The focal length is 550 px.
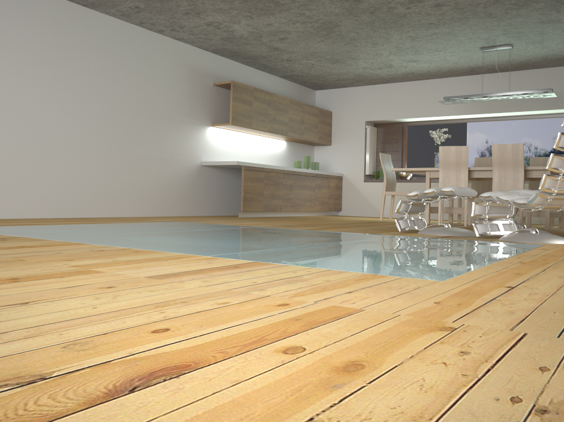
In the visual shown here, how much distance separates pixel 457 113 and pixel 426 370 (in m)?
8.95

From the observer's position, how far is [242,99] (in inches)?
323

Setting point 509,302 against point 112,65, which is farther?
point 112,65

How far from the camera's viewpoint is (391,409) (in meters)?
0.75

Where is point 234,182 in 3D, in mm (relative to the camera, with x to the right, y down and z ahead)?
(-749, -455, 8722)

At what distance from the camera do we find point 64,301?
1423mm

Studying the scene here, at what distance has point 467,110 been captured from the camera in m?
9.14

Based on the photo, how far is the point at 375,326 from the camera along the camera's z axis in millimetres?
1234

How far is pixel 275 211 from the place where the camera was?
28.5 feet

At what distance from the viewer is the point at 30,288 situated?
160cm

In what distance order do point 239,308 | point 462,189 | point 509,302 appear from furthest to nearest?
point 462,189 → point 509,302 → point 239,308

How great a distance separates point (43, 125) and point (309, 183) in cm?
468

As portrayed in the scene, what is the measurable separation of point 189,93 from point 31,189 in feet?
9.07

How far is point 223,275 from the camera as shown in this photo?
1.98m

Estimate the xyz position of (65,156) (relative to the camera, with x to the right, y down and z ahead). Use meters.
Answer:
(-2.43, -0.61, 6.16)

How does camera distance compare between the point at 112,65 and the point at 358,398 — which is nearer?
the point at 358,398

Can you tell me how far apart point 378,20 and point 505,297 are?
5.44 m

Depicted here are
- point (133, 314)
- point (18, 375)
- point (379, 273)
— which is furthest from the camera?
point (379, 273)

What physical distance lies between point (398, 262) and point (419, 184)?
7.35m

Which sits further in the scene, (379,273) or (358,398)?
(379,273)

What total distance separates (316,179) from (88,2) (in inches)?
190

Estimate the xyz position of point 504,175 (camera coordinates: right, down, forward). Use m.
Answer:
(2.68, -0.43, 6.60)

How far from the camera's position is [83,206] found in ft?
20.9
